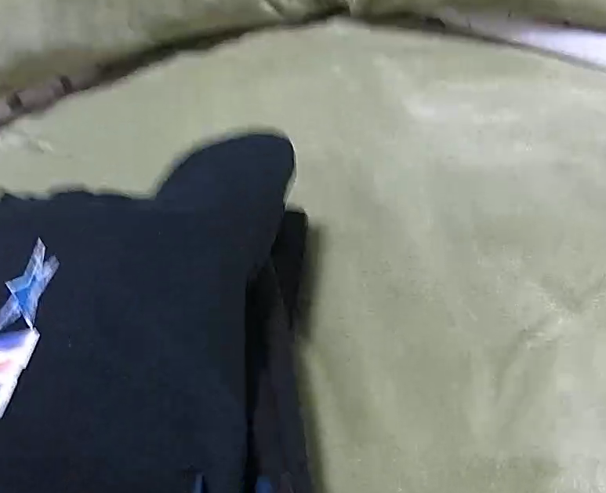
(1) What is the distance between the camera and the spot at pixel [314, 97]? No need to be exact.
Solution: 37 centimeters
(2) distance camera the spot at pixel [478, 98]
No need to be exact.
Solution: 34 centimeters
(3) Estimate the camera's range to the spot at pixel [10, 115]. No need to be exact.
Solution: 56 centimeters
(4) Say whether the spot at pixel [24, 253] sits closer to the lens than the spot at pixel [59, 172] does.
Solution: Yes
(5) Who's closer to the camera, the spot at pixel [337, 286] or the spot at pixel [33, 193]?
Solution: The spot at pixel [337, 286]
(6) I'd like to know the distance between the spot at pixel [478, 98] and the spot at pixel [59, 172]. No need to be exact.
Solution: 35 centimeters
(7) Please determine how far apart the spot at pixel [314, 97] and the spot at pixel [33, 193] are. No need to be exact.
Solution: 25 centimeters
